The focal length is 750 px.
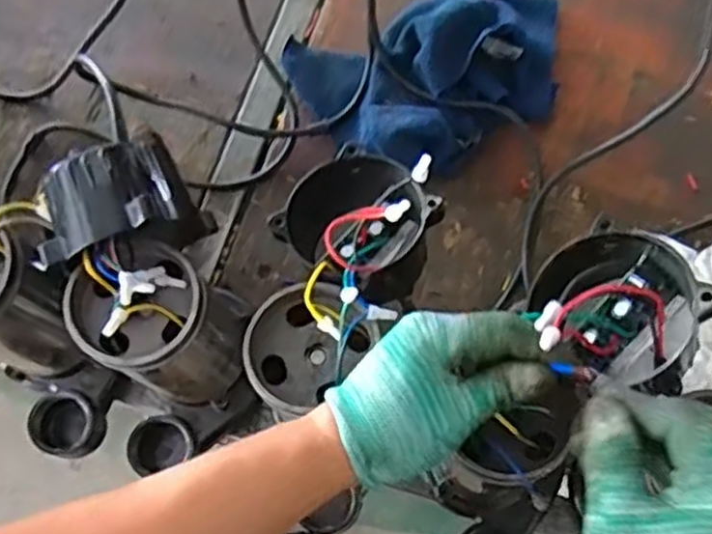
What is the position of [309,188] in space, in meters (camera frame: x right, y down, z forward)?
(-0.030, -0.050, 0.535)

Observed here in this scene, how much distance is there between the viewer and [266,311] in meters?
0.505

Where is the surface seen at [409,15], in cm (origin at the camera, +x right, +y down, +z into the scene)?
(5.3, -22.7, 73.8)

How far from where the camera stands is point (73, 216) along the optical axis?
0.498 meters

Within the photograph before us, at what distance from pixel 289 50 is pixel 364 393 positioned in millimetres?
470

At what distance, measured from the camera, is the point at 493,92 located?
0.702 m

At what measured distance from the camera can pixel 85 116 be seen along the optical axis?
77.9 centimetres

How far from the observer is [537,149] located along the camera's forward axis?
2.328 ft

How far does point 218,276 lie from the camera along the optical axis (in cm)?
71.0

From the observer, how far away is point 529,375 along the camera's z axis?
0.402 meters

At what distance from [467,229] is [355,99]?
0.164 m

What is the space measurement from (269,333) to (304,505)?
146 millimetres

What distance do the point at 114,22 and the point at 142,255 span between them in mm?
362

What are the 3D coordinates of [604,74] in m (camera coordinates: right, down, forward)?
(0.241, -0.179, 0.739)

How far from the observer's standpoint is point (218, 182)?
0.737m

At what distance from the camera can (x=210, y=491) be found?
37.2 cm

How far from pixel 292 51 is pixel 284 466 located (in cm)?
49.7

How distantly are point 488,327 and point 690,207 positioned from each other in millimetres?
384
